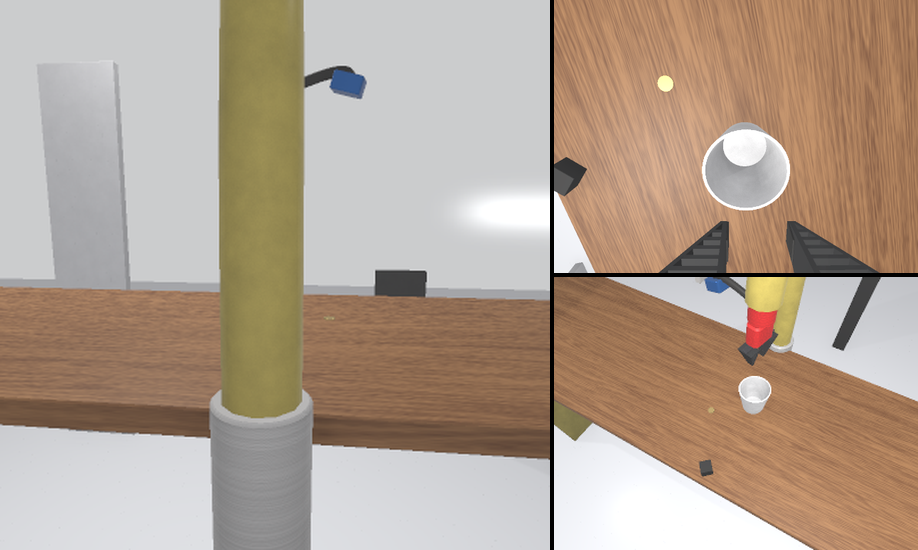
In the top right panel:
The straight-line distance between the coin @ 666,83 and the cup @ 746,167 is 14 cm.
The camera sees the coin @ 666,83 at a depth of 32 cm.
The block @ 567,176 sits 33 cm from the camera.
